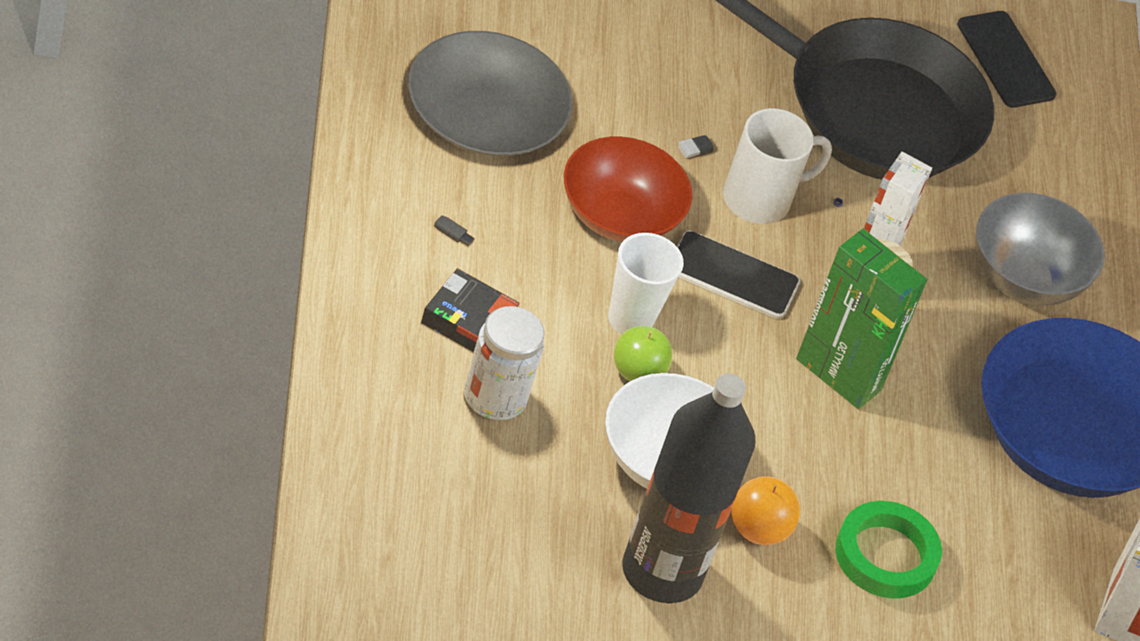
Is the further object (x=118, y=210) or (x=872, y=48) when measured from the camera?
(x=118, y=210)

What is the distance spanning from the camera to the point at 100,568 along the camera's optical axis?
5.144m

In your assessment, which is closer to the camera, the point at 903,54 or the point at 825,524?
the point at 825,524

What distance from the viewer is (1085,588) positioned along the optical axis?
4.283 meters

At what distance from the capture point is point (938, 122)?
467.5cm

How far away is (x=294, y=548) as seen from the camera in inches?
161.76

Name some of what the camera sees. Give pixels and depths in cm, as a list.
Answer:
- cup (642, 280): 429.3 cm
- bowl (1038, 248): 457.4 cm

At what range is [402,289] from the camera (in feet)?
14.295

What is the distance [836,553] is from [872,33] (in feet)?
2.465

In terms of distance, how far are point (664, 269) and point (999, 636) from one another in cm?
54.0

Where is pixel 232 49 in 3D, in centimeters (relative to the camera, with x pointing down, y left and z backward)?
(-38.9, 48.5, -576.3)

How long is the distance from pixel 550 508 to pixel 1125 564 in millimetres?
603

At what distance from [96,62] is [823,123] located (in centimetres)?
143.8

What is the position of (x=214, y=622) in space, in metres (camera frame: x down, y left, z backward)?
(0.386, 0.454, -5.126)

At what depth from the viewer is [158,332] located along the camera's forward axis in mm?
5407

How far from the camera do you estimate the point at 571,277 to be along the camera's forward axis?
14.491 ft

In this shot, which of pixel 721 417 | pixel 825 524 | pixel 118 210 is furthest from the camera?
pixel 118 210

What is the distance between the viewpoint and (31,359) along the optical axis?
5336 mm
